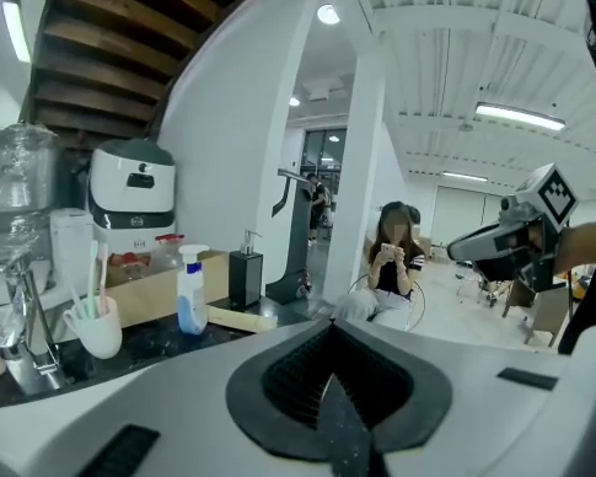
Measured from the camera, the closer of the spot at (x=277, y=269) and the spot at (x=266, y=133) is the spot at (x=266, y=133).
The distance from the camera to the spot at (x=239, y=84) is 0.9 meters.
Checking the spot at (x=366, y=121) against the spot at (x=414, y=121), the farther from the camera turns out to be the spot at (x=414, y=121).
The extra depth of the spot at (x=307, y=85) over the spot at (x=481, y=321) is 3.1 meters.
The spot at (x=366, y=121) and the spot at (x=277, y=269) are 1.4 meters apart.
